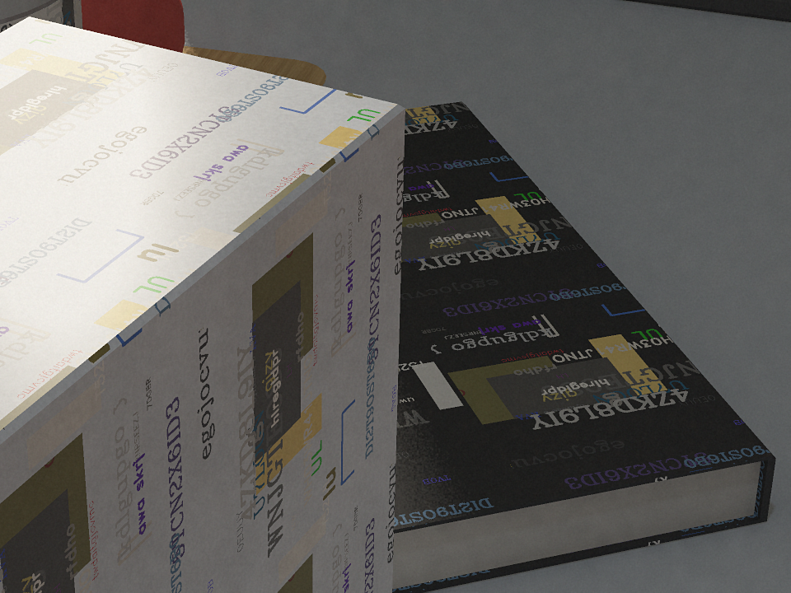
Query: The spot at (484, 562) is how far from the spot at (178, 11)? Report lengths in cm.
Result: 24.5 centimetres.
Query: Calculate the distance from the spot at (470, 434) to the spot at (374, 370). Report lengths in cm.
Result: 16.9 centimetres.
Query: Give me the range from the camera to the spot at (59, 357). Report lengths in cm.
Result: 22.5 centimetres.
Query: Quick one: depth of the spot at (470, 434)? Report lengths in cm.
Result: 46.4 centimetres.
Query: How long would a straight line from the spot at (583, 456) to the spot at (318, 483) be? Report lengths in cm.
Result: 17.7 centimetres.
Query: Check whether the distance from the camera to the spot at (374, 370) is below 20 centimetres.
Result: Nope.
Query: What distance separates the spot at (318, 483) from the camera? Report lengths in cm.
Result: 28.9 centimetres.
